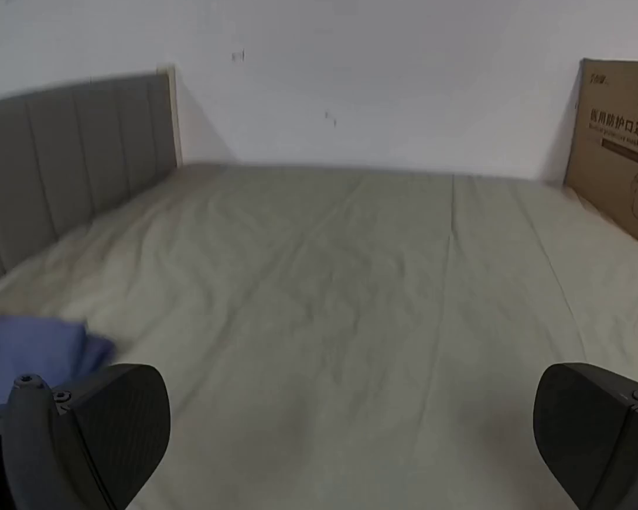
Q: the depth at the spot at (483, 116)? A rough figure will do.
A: approx. 38 inches
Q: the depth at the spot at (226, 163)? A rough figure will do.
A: approx. 46 inches
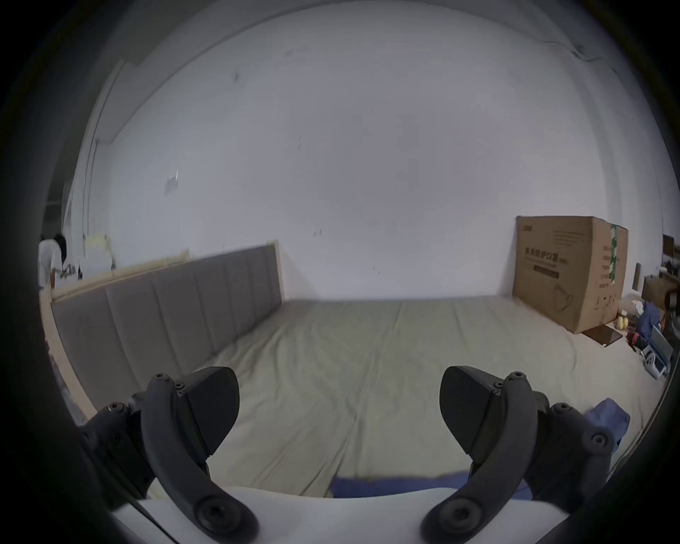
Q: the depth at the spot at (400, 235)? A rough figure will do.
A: approx. 42 inches
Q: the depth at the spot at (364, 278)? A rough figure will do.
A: approx. 46 inches
